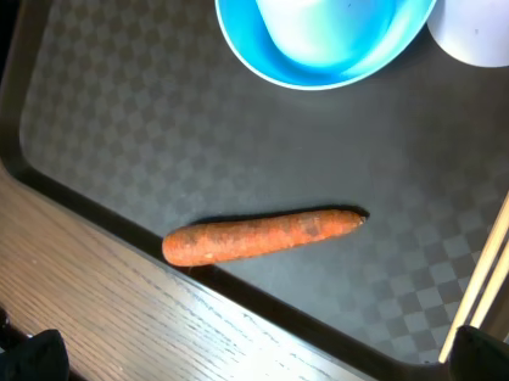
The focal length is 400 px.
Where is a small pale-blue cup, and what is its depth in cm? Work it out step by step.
Pixel: (286, 62)
Opposite edges: (229, 45), (407, 45)
Size in pixels = 407 − 229 = 178 px
True size ≈ 9.6 cm
Distance from the camera = focal length × true size / size in pixels = 400 × 9.6 / 178 = 21.6 cm
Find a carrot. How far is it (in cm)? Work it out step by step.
Pixel: (206, 244)
Opposite edges: (162, 249), (357, 226)
Size in pixels = √((357 − 162)² + (249 − 226)²) = 196 px
True size ≈ 12.9 cm
Distance from the camera = focal length × true size / size in pixels = 400 × 12.9 / 196 = 26.3 cm
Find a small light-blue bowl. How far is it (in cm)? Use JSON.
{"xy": [244, 28], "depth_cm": 22.8}
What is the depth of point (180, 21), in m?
0.282
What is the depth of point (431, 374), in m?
0.241
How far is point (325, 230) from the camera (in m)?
0.243
